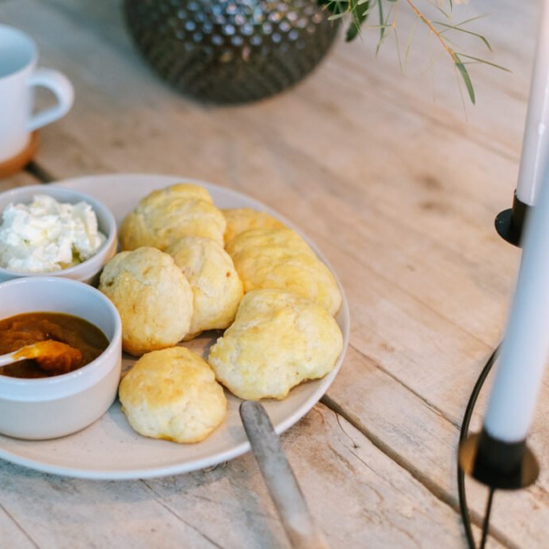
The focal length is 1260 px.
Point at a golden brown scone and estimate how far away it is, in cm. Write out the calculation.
Location: (275, 345)
Edges: (214, 370), (335, 320)
Size in the image = √((335 − 214)² + (370 − 320)²) = 131 px
True size ≈ 7.3 cm
Distance from the camera = focal length × true size ÷ size in the image = 1260 × 7.3 ÷ 131 = 70.2 cm
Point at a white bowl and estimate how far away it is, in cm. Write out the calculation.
Location: (44, 392)
Edges: (33, 439), (47, 278)
Size in the image = √((47 − 33)² + (439 − 278)²) = 162 px
True size ≈ 8.9 cm
Distance from the camera = focal length × true size ÷ size in the image = 1260 × 8.9 ÷ 162 = 69.2 cm
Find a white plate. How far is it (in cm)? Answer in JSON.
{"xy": [111, 431], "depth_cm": 70.0}
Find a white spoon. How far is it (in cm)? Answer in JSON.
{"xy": [37, 351], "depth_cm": 68.9}
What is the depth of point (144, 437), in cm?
69.6
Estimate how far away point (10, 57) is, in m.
0.964
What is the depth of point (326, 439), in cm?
72.3
